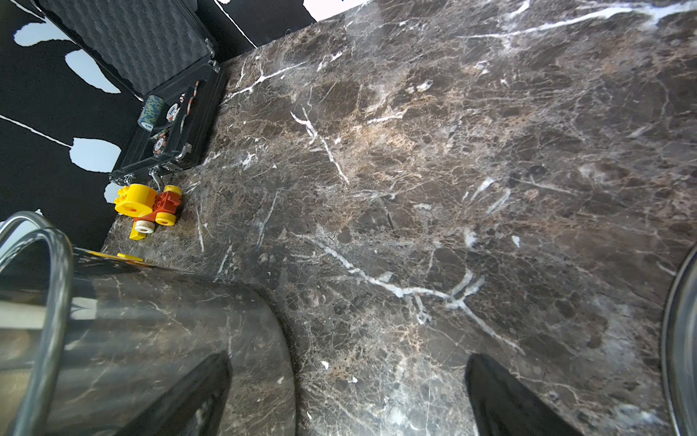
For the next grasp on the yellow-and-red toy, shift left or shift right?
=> Left.
